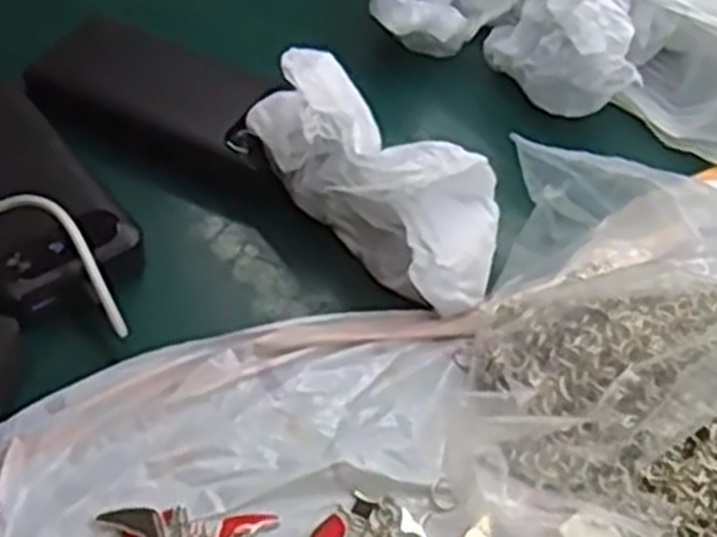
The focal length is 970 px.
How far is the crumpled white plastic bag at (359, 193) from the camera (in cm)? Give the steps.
Endpoints: (247, 112), (490, 274)
Physical span: about 14.4 cm
Apparent span = sqrt((490 - 247)^2 + (274 - 112)^2) = 292 px
Distance from the camera = focal length * physical span / apparent span = 970 * 14.4 / 292 = 47.8 cm
